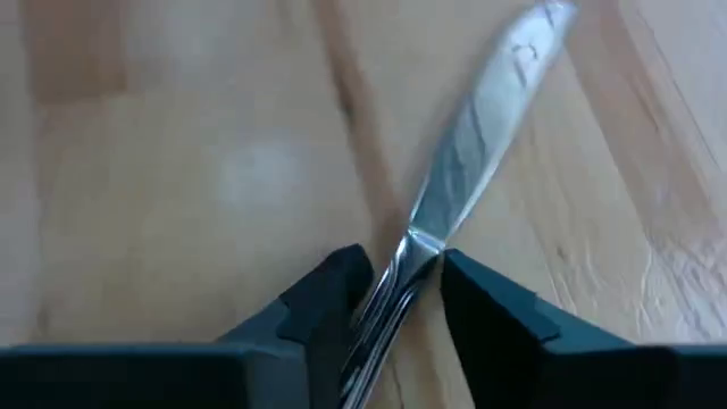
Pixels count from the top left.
[request] need distance the point at (285,65) to the point at (243,27)
Measure in centimetres.
[reply] 1.9 cm
[request] What distance separates the point at (465,67) from the camera, in centimetres?
[reply] 11.9 cm
[request] Can you tell how far the point at (423,44) is from the camera, in centimetres?
[reply] 11.9 cm
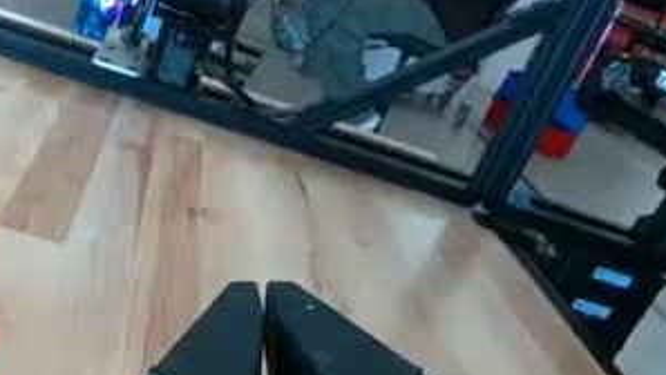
[request] need distance the point at (611,302) to the point at (495,190)
Measure in centimetres.
[reply] 19.9 cm
[request] What distance separates the point at (573,74) from the camera, in centimetres?
[reply] 79.7 cm
[request] Can you tell how far the point at (251,222) is from the camera, in centimetres?
[reply] 57.0 cm
